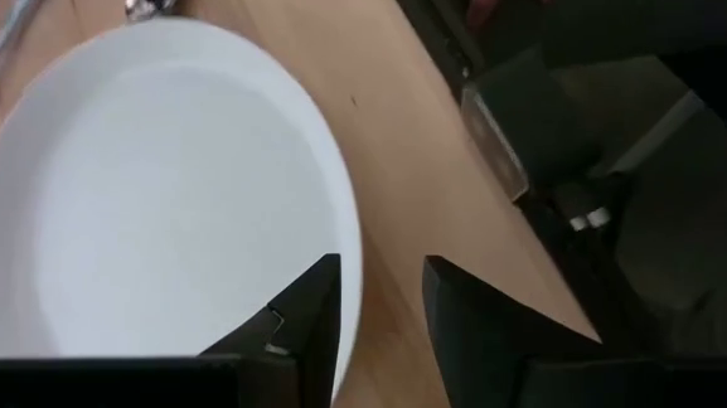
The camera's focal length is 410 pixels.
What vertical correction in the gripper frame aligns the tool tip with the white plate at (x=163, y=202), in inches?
down 1.1 in

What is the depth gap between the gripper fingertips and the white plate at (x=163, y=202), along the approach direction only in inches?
approximately 5.0 in

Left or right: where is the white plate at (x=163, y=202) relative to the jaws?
left

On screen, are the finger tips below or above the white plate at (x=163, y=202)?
below

